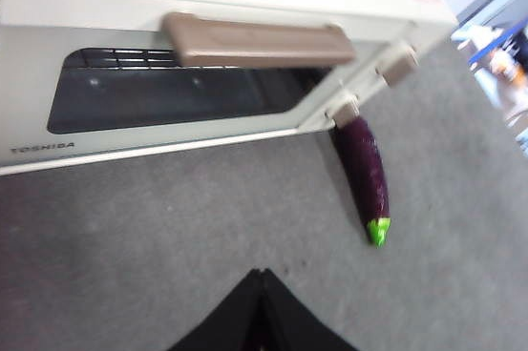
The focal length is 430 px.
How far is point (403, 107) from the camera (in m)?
0.661
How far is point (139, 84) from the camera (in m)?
0.381
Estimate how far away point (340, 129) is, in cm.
53.0
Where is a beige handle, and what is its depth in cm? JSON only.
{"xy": [202, 42], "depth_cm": 22.1}
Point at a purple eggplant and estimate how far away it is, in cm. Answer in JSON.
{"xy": [355, 142], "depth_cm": 51.6}
